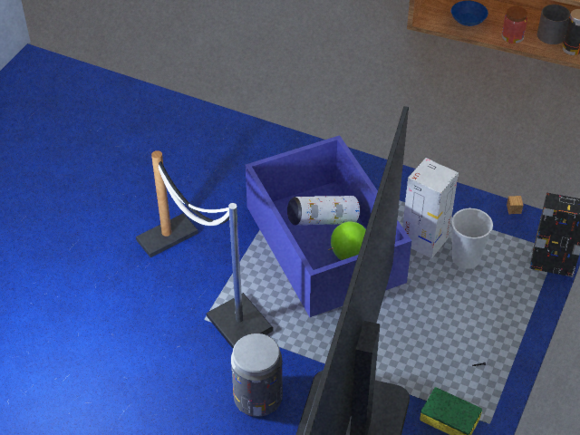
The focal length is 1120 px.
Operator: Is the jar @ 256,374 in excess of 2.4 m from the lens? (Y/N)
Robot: N.
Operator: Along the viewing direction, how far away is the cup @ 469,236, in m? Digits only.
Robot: 2.14
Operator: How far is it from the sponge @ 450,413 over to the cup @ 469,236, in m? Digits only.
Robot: 0.40
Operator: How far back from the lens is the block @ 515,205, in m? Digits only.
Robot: 2.20
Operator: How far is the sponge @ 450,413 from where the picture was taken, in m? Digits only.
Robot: 1.87
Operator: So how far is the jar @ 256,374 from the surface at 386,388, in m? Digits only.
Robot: 0.25
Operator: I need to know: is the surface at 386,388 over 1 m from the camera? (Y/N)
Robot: Y.
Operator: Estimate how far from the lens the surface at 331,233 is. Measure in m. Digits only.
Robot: 2.18
